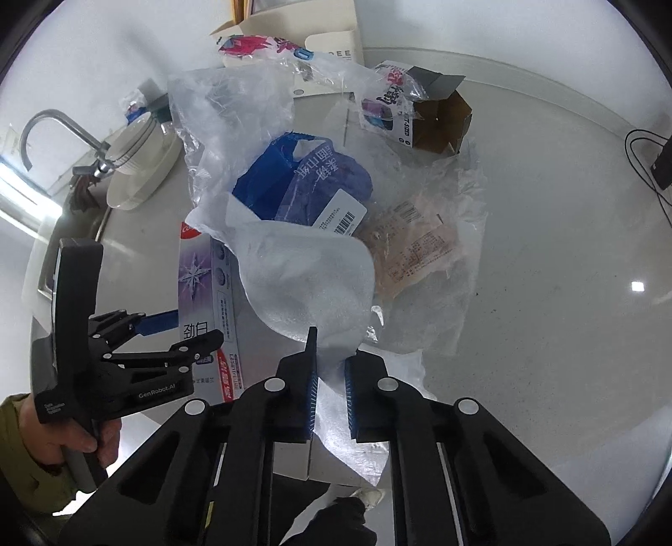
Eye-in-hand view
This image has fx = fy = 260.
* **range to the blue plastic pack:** 0.179 m
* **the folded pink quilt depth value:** Can't see any folded pink quilt
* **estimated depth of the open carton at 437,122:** 0.217 m
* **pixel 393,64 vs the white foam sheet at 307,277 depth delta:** 0.115 m
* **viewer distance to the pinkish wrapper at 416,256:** 0.235 m
